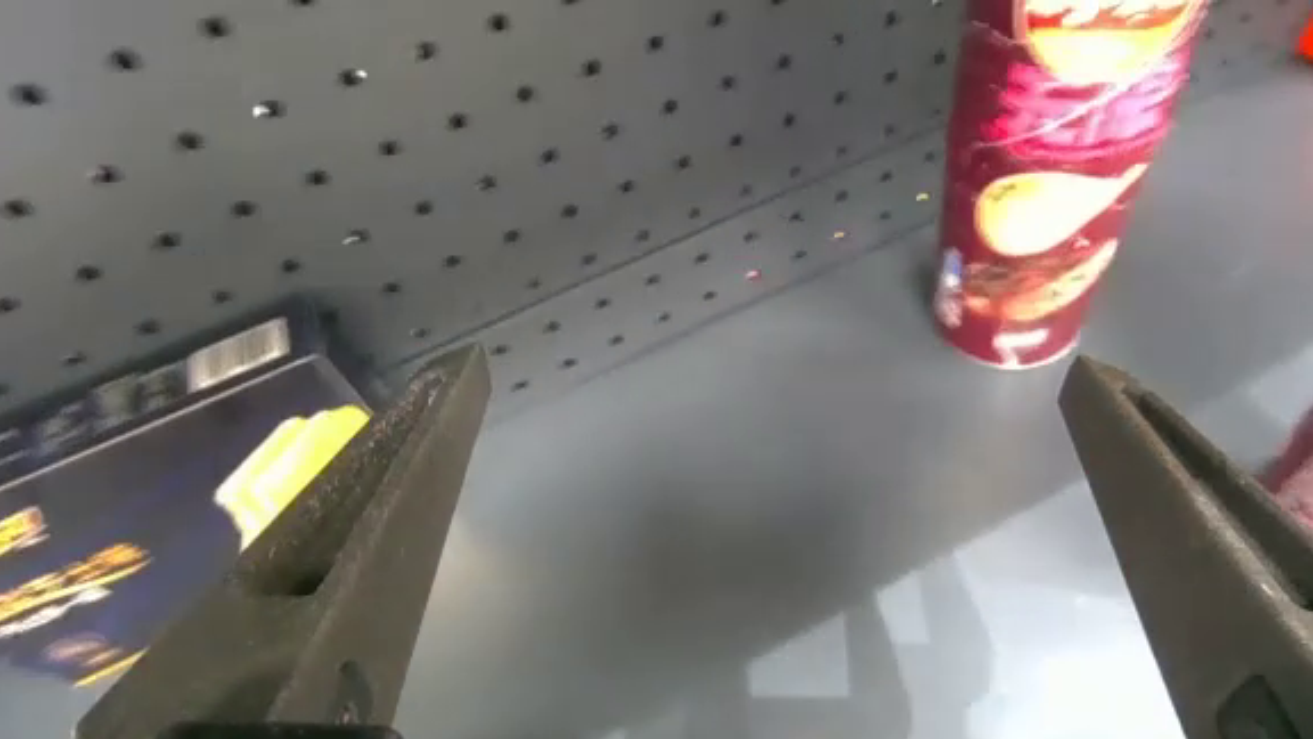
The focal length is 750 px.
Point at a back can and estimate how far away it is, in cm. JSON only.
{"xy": [1047, 185], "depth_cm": 25.3}
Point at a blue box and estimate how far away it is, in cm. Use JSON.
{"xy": [124, 525], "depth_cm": 25.3}
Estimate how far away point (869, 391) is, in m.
0.333
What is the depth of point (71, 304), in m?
0.232
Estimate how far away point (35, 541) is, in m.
0.241
